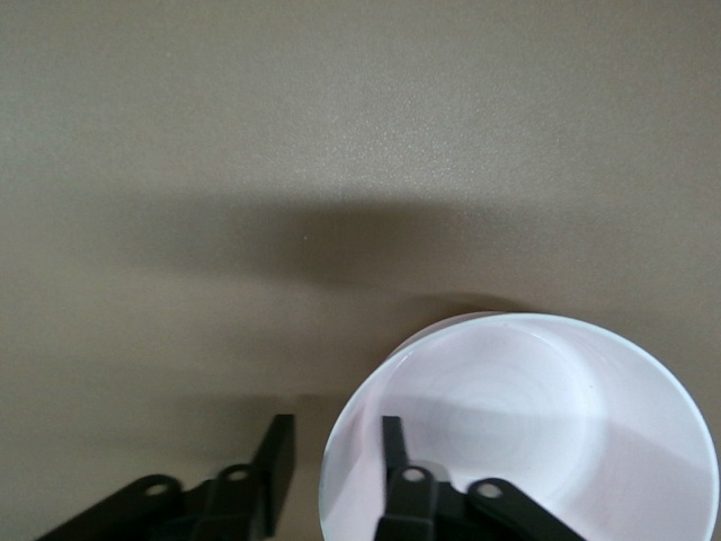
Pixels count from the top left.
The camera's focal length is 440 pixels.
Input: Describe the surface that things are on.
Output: A plain, brownish-beige surface with a slight sheen
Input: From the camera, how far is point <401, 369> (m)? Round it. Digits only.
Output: 0.17
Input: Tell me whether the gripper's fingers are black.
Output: Yes, they are black.
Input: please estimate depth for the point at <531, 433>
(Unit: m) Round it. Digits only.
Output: 0.17
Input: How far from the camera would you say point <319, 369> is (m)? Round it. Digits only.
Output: 0.18
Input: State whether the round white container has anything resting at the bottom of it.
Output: The container looks empty, with nothing resting at the bottom.
